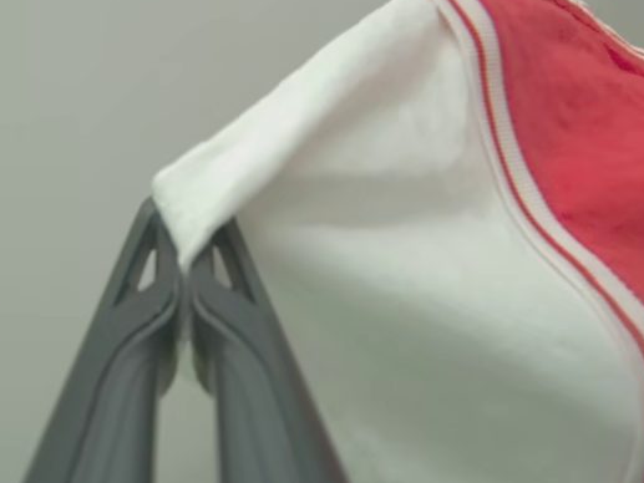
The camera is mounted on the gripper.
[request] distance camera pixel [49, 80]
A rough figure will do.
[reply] Around 0.43 metres.
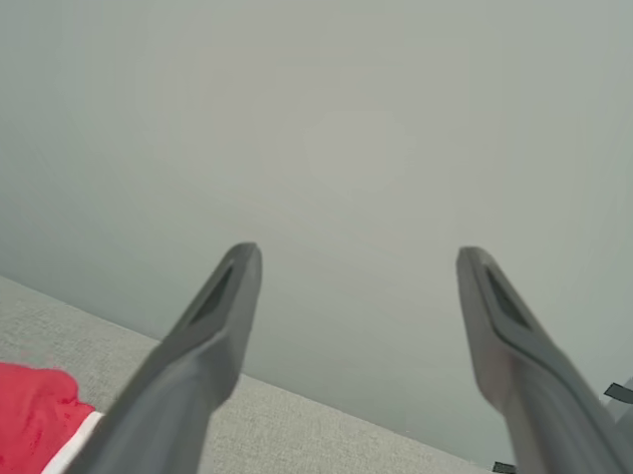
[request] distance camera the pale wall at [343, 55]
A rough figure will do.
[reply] Around 0.47 metres.
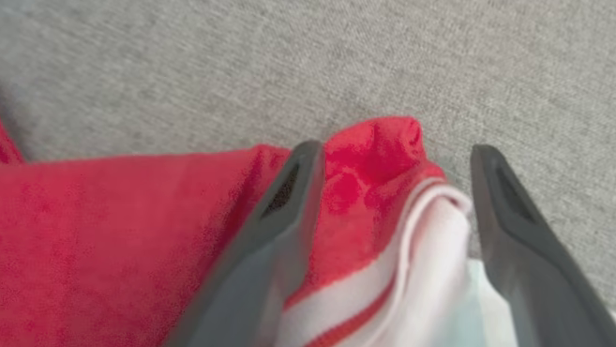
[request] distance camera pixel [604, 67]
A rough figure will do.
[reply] Around 0.13 metres.
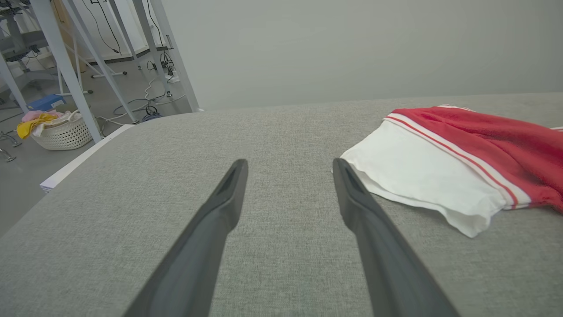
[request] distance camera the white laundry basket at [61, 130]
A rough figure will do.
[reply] Around 0.94 metres.
